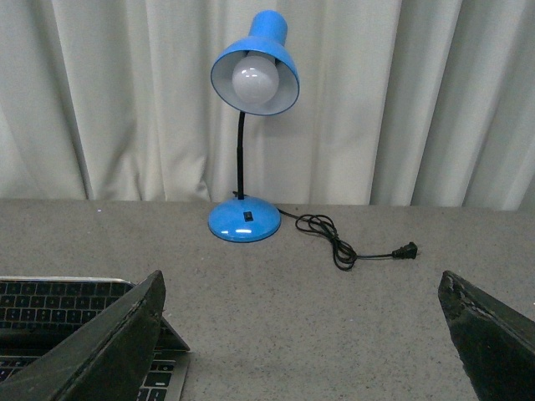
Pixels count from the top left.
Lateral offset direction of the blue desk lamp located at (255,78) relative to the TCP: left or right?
left

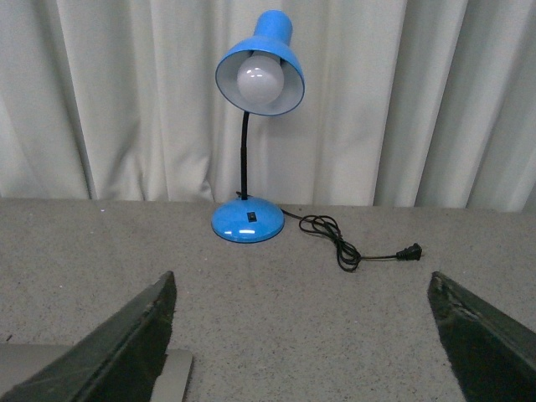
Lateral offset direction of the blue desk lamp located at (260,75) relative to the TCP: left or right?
left

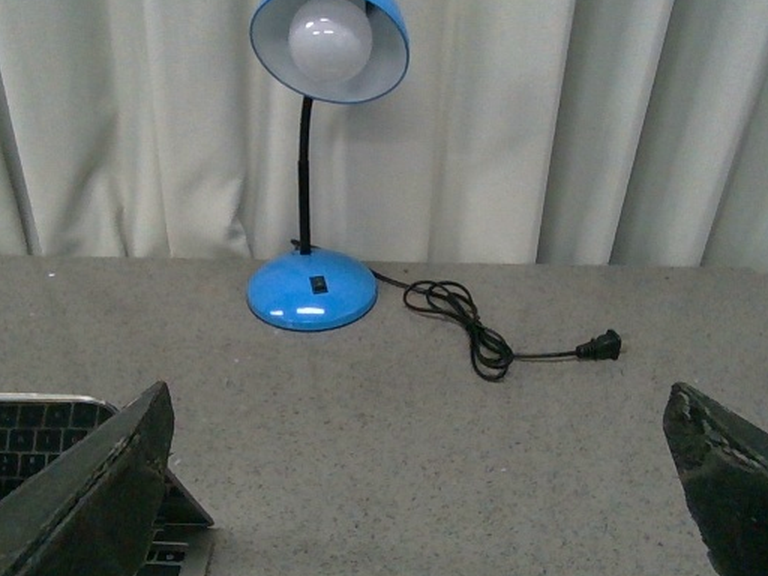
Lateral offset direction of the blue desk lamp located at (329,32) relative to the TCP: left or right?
left

